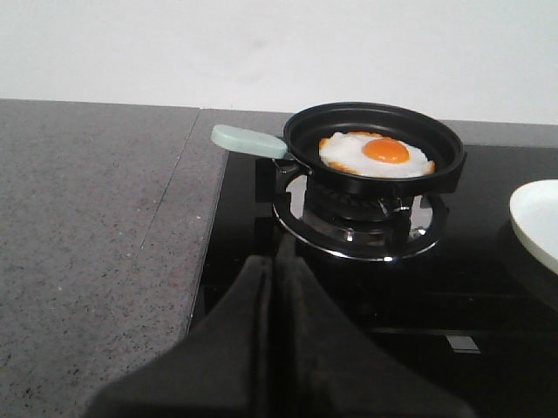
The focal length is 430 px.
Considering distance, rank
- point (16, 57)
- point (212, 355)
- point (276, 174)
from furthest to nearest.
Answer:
point (16, 57), point (276, 174), point (212, 355)

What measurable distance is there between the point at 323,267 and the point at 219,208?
0.134m

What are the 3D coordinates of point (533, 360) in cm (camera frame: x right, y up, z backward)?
(17.9, -12.1, -30.5)

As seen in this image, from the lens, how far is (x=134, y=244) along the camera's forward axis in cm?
39.3

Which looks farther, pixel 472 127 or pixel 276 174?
pixel 472 127

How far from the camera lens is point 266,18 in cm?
61.2

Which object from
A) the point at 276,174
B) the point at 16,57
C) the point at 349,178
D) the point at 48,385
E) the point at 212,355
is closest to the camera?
the point at 212,355

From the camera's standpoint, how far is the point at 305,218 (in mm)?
419

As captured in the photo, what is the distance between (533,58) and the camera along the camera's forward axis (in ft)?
2.129

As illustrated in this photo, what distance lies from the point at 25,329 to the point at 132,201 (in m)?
0.171

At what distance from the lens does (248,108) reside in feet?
2.252

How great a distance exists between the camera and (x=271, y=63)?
64.7 centimetres

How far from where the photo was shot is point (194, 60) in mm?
643

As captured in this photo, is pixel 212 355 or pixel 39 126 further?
pixel 39 126

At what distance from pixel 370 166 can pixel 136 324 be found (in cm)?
23.4

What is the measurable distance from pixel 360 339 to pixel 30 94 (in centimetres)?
73.8

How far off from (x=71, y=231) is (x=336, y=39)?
1.451 ft

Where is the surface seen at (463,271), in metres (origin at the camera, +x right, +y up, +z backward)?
(0.163, -0.072, -0.382)

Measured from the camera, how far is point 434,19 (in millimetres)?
616

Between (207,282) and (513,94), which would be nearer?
(207,282)

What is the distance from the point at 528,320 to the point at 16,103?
716mm

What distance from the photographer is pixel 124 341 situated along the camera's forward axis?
0.994 ft

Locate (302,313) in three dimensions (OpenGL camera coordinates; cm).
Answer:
(0.5, -2.5, -8.7)
